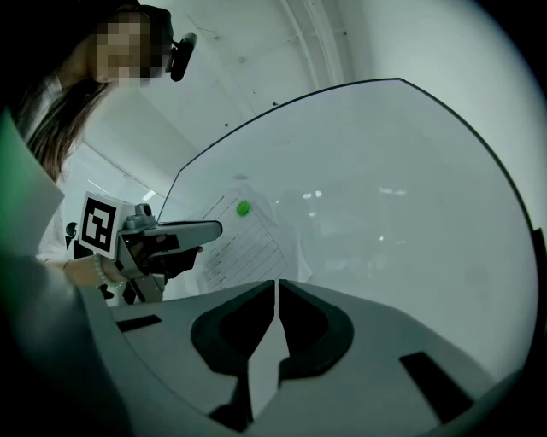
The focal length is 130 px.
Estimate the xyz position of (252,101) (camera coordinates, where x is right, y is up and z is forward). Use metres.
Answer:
(-0.376, 1.969, 1.745)

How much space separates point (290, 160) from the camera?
0.787 ft

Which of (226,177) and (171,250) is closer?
(171,250)

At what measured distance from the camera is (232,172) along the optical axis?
32.8 cm

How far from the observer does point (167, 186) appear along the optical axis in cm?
228.8

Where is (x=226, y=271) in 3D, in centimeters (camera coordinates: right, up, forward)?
(-8.0, -9.3, 19.9)

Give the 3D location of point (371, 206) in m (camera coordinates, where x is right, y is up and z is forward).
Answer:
(0.119, 0.013, 0.137)

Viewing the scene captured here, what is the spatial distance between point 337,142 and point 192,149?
3.48 metres

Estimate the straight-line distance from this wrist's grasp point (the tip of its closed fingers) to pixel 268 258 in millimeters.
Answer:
68

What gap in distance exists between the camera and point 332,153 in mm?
199

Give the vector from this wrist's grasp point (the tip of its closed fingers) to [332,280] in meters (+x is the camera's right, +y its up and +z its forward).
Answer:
(0.071, -0.017, 0.020)

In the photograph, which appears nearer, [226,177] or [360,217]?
[360,217]

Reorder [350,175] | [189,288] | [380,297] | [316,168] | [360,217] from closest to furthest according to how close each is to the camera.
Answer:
[380,297] → [360,217] → [350,175] → [316,168] → [189,288]

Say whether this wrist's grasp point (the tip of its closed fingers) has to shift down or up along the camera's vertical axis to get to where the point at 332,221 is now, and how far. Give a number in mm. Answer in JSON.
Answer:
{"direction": "up", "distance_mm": 47}

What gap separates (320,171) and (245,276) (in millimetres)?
200

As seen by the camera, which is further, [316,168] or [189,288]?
[189,288]

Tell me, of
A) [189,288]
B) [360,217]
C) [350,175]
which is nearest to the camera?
[360,217]

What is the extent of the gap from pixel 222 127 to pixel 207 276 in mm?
2928

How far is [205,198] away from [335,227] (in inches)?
13.40

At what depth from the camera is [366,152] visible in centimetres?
16.8

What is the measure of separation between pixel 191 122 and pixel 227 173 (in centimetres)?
293.8

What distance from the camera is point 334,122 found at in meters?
0.23

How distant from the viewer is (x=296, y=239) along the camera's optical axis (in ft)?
0.55

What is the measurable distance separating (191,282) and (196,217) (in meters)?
0.17

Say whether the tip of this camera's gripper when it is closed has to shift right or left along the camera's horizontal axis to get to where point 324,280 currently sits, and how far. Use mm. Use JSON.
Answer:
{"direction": "right", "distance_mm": 62}

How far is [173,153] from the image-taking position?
7.371 feet

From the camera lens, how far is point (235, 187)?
28.8 cm
